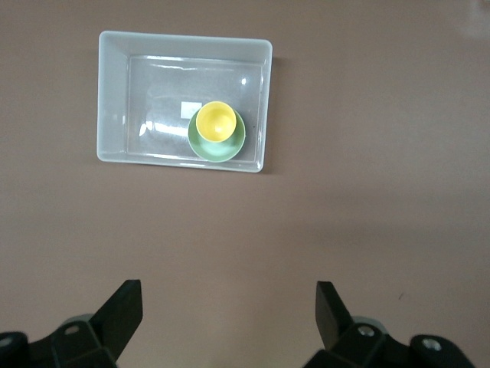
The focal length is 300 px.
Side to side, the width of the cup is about 7.8 cm.
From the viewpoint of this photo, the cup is 59.2 cm away.
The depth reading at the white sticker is 64.9 cm.
